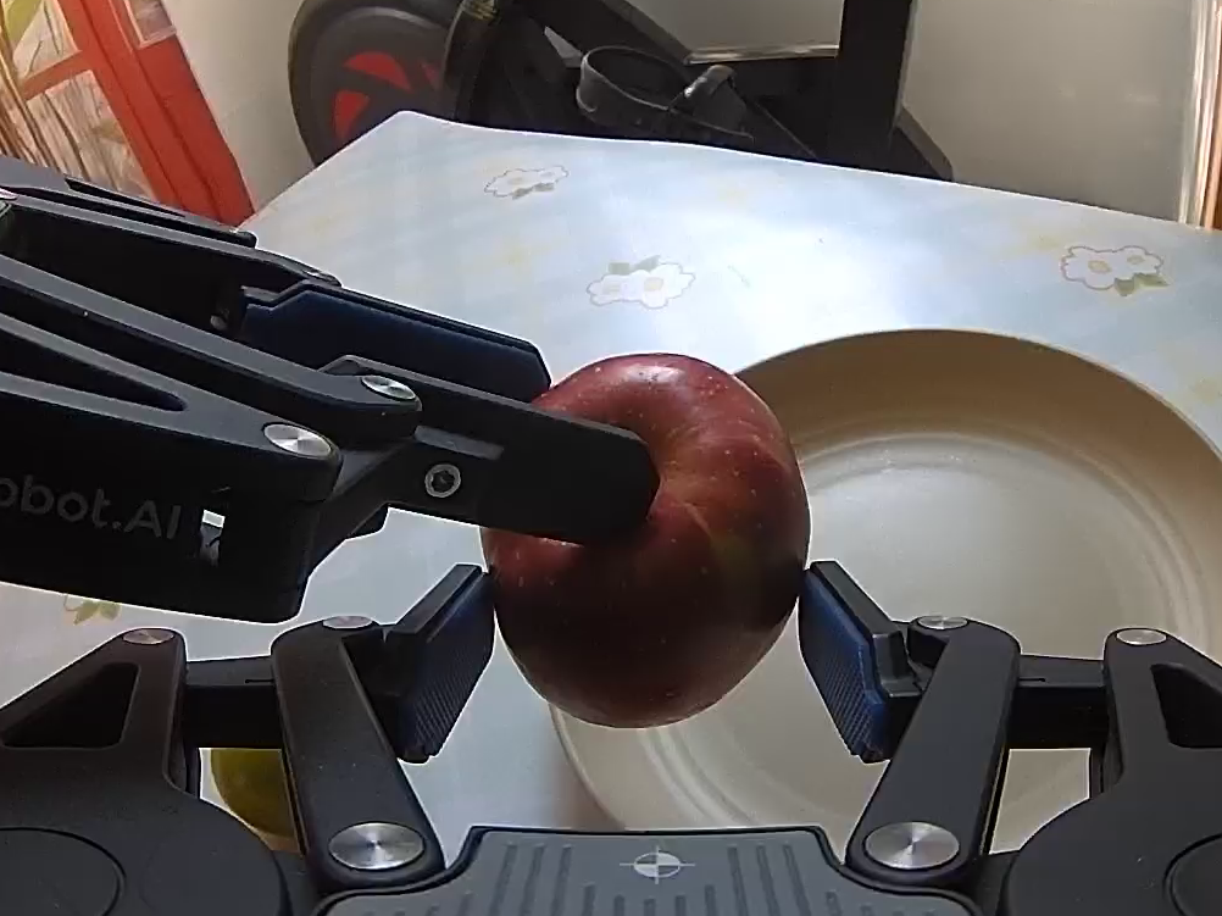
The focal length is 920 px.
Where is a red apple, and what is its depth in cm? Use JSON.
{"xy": [643, 628], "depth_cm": 12.7}
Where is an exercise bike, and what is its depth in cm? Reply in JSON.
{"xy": [446, 5], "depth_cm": 91.0}
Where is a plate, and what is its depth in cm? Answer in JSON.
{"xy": [995, 479], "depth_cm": 26.3}
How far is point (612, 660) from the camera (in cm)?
12.8
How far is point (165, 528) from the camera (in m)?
0.077
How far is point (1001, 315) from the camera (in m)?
0.328
